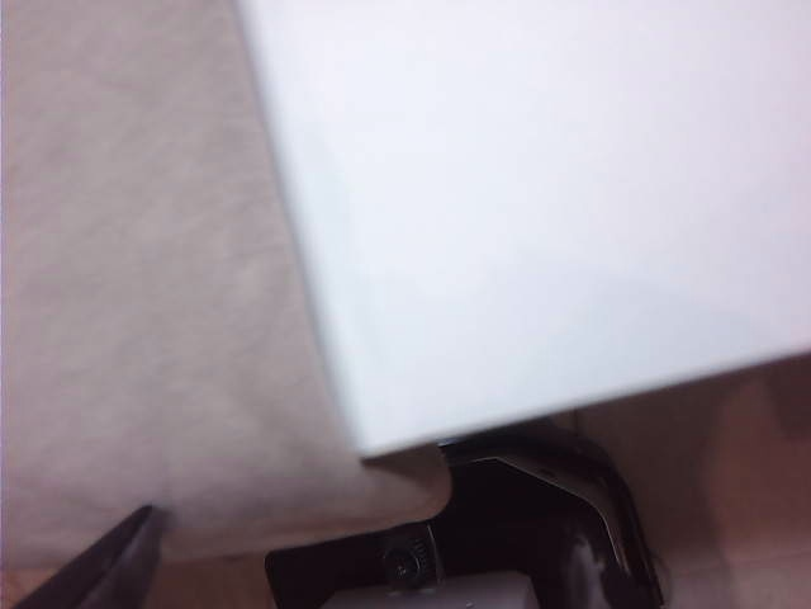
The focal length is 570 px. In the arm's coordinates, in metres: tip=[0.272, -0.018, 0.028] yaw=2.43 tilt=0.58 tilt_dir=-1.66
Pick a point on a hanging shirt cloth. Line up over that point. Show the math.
Hanging shirt cloth: pixel (140, 292)
Spot straight below the gripper: (360, 526)
Error right in the image ~ -0.041 m
Error up in the image ~ 0.037 m
Image right, in the arm's axes = (cos(yaw), sin(yaw)) = (cos(2.43), sin(2.43)) = (-0.757, 0.653)
Image up, in the arm's axes = (-sin(yaw), cos(yaw)) = (-0.653, -0.757)
Move = error right * image right + error up * image up = -0.041 * (-0.757, 0.653) + 0.037 * (-0.653, -0.757) = (0.007, -0.055) m
New position = tip + move = (0.272, -0.018) + (0.007, -0.055) = (0.279, -0.073) m
Length of the move = sqrt(0.007**2 + (-0.055)**2) = 0.055 m
Lined up before moving (within 0.02 m)? 0.055 >= 0.02, so no
